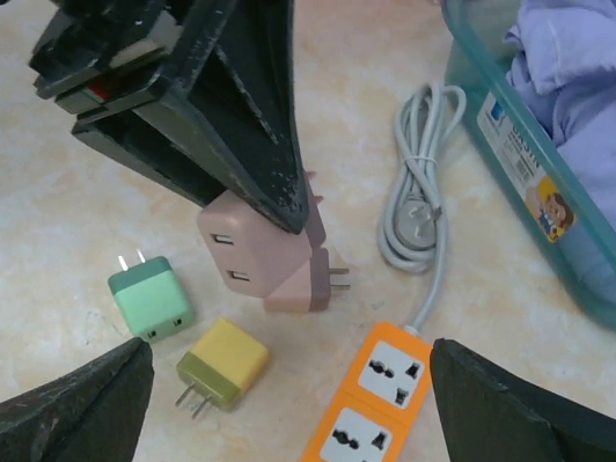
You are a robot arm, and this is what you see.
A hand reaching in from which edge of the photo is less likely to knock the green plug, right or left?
Right

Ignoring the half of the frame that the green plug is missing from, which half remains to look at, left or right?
Left

